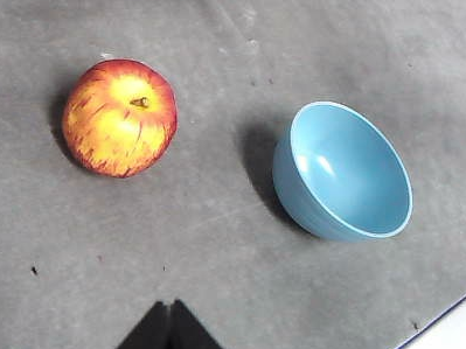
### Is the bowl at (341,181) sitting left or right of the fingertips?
Should be right.

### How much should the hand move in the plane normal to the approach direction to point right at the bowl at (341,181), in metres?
The gripper should go 0.152 metres to the right and 0.090 metres down.

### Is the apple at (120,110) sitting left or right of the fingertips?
Should be left.

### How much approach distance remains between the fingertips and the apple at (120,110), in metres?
Close to 0.217 metres.

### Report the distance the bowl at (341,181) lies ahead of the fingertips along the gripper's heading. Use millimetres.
342 millimetres from the fingertips.

